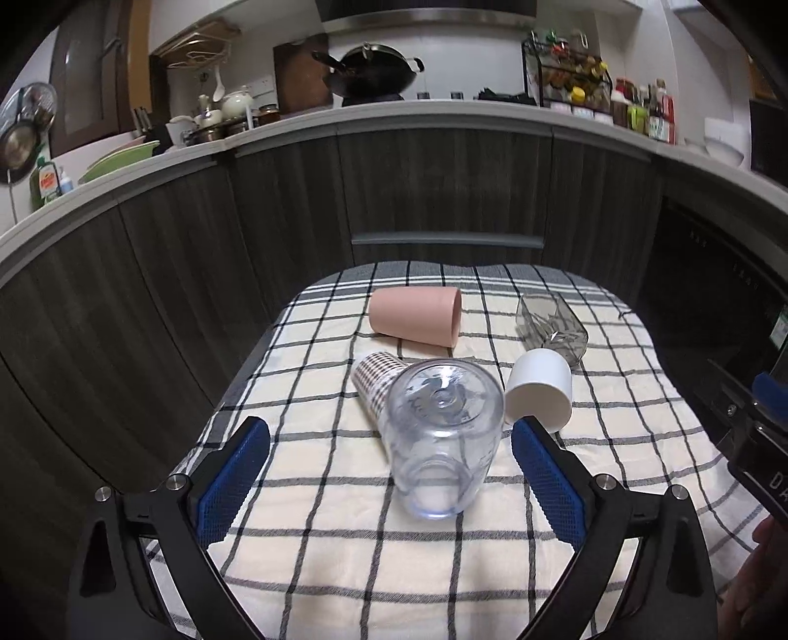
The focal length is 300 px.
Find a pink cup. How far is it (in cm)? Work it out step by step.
Location: (418, 319)
Endpoints: (410, 341), (418, 285)
Size in the image = √((418 - 410)² + (341 - 285)²) = 57 px
Real size ≈ 6.9 cm
Distance from the camera = focal length × real size / size in the image = 300 × 6.9 / 57 = 36.3 cm
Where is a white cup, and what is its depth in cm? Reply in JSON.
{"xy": [539, 396], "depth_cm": 23.8}
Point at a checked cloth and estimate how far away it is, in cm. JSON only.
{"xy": [345, 556], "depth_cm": 18.6}
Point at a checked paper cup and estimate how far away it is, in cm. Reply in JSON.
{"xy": [377, 381], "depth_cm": 26.1}
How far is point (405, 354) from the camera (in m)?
0.374
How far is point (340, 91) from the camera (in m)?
0.788
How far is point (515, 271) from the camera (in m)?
0.531
